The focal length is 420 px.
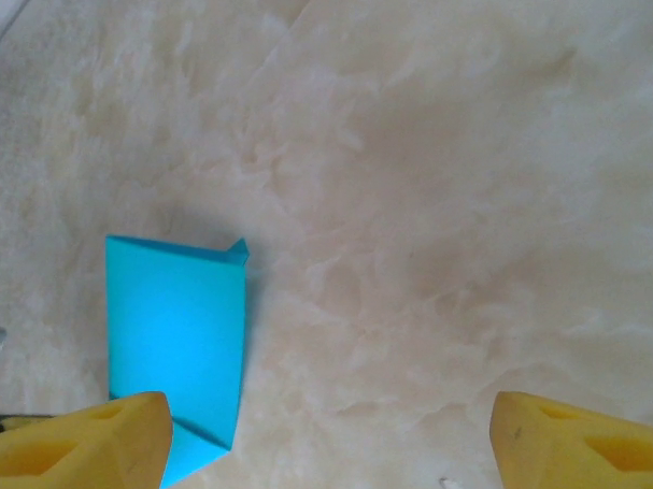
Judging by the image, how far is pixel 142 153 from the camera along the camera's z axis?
313mm

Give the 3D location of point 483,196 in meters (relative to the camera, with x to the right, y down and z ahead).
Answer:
(0.058, -0.018, 0.156)

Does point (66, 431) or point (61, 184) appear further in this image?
point (61, 184)

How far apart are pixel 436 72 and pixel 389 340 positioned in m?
0.11

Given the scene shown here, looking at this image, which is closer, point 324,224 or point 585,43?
point 585,43

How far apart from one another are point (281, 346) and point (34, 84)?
472mm

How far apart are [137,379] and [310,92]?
18.5 cm

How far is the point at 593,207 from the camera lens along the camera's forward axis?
0.438 ft

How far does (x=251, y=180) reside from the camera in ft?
0.77

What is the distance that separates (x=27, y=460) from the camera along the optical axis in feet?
0.23

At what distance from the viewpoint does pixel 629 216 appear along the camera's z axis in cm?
12.7

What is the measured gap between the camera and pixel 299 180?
213mm

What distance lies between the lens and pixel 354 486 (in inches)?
6.84

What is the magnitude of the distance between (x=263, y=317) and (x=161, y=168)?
14.4 cm

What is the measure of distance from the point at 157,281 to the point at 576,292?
192mm

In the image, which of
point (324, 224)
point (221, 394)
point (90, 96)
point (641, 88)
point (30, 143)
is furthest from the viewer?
point (30, 143)

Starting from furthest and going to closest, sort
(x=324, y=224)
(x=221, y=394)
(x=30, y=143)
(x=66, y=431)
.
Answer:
(x=30, y=143) → (x=221, y=394) → (x=324, y=224) → (x=66, y=431)

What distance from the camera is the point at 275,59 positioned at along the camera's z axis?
0.769 ft

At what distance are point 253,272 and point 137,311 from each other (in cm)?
7.0

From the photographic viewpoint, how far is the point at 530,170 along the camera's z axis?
14.6 cm

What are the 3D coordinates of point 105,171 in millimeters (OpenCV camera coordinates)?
(-180, -60, 347)

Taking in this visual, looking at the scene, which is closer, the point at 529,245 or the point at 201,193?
the point at 529,245

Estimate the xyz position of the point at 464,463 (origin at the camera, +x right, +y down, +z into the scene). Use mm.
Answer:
(49, 78, 148)
